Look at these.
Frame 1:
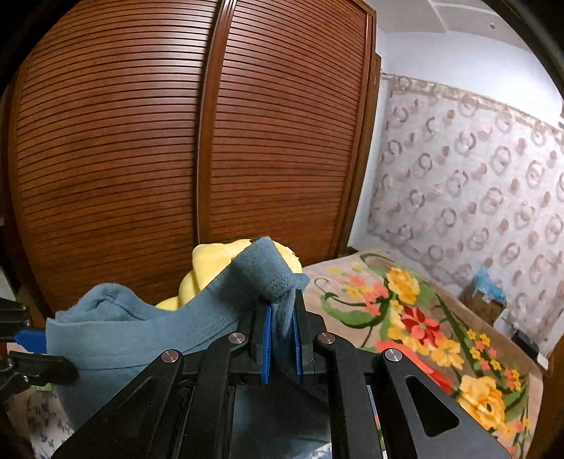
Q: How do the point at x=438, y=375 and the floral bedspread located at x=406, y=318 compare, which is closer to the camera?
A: the point at x=438, y=375
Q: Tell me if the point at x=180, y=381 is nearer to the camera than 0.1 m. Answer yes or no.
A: yes
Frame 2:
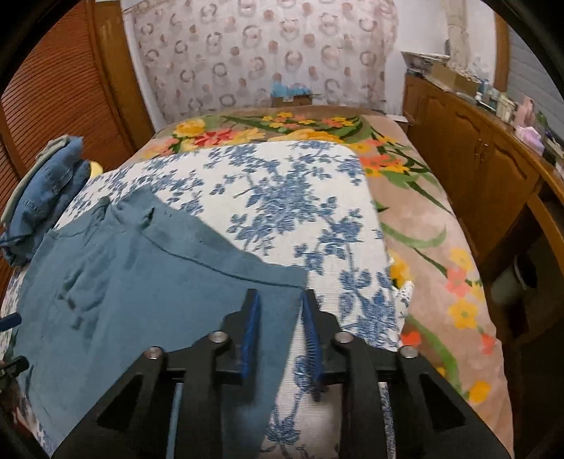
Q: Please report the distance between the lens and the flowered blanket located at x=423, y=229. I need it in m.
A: 0.428 m
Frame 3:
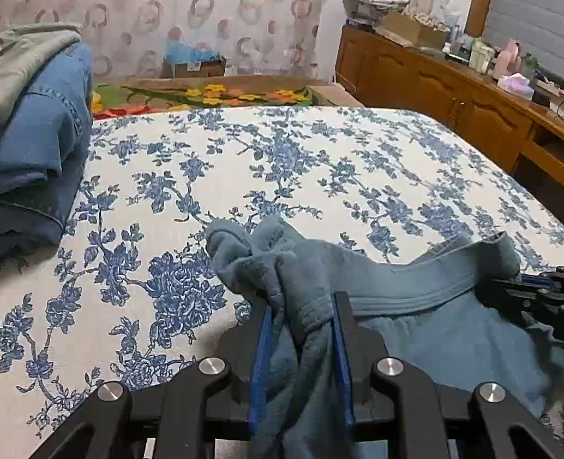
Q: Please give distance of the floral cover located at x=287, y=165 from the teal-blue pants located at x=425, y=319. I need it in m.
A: 0.199 m
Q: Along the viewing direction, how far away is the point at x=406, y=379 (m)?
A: 0.070 m
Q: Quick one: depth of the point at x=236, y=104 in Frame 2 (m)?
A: 1.705 m
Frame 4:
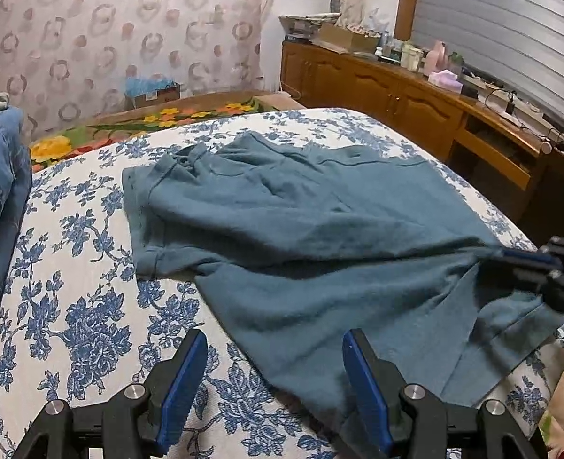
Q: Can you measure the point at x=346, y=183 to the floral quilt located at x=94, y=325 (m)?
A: 0.235 m
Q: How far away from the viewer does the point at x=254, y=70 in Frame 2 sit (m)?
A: 1.463 m
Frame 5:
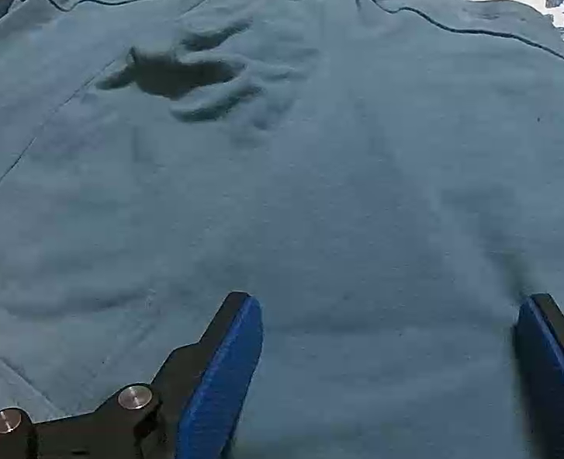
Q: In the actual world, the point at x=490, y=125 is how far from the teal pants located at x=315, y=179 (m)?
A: 0.068 m
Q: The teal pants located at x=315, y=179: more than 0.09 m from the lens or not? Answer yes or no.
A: yes
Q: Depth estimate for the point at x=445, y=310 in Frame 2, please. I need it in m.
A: 0.297 m
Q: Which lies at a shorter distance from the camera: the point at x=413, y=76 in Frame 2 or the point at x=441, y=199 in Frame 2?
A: the point at x=441, y=199 in Frame 2
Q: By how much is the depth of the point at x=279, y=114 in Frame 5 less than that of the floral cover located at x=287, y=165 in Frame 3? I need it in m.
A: 0.131 m
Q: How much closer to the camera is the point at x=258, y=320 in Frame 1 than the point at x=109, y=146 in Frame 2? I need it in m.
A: 0.838 m
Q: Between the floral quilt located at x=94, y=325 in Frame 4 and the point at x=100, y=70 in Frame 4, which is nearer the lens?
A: the floral quilt located at x=94, y=325 in Frame 4
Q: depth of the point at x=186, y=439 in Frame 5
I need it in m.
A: 0.074 m
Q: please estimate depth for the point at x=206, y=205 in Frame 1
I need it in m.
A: 0.725 m
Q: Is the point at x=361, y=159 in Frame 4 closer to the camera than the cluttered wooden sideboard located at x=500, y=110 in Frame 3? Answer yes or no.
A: yes
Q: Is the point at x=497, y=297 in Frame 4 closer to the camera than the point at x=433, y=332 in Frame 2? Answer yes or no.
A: yes
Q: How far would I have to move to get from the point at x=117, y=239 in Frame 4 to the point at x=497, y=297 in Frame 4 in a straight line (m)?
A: 0.293 m
